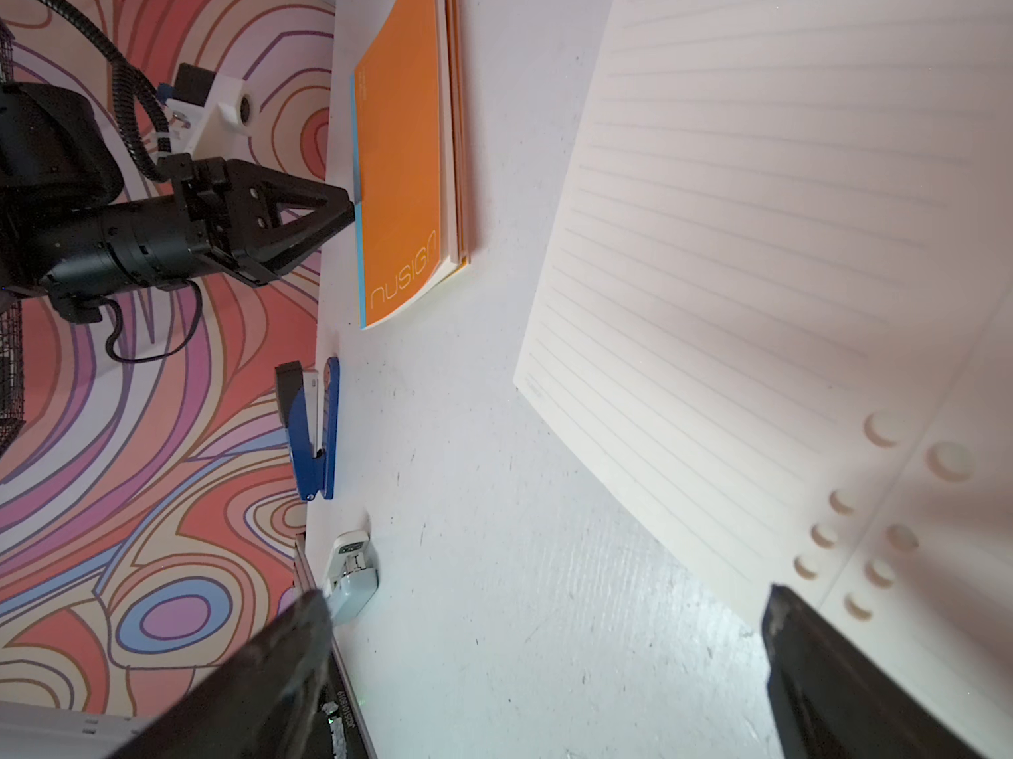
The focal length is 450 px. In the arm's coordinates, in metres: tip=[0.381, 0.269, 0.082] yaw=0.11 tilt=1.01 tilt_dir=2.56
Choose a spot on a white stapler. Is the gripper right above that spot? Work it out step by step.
White stapler: pixel (351, 573)
Where the gripper would land: (728, 554)
Error right in the image ≈ -0.342 m
Error up in the image ≈ -0.087 m
Image right, in the arm's axes = (cos(yaw), sin(yaw)) = (cos(0.11), sin(0.11)) = (0.994, 0.110)
Image up, in the arm's axes = (-sin(yaw), cos(yaw)) = (-0.110, 0.994)
Move = error right × image right + error up × image up = -0.342 × (0.994, 0.110) + (-0.087) × (-0.110, 0.994) = (-0.330, -0.124) m
Goal = tip + move = (0.381, 0.269) + (-0.330, -0.124) = (0.051, 0.145) m
Distance to move = √((-0.330)² + (-0.124)²) = 0.353 m
Lined up (within 0.02 m)? 0.353 ≥ 0.02, so no
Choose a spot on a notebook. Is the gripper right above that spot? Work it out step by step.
Notebook: pixel (402, 169)
Where the gripper would land: (728, 554)
Error right in the image ≈ -0.222 m
Error up in the image ≈ 0.200 m
Image right, in the arm's axes = (cos(yaw), sin(yaw)) = (cos(0.11), sin(0.11)) = (0.994, 0.110)
Image up, in the arm's axes = (-sin(yaw), cos(yaw)) = (-0.110, 0.994)
Move = error right × image right + error up × image up = -0.222 × (0.994, 0.110) + 0.200 × (-0.110, 0.994) = (-0.243, 0.174) m
Goal = tip + move = (0.381, 0.269) + (-0.243, 0.174) = (0.138, 0.443) m
Distance to move = √((-0.243)² + 0.174²) = 0.299 m
Lined up (within 0.02 m)? 0.299 ≥ 0.02, so no
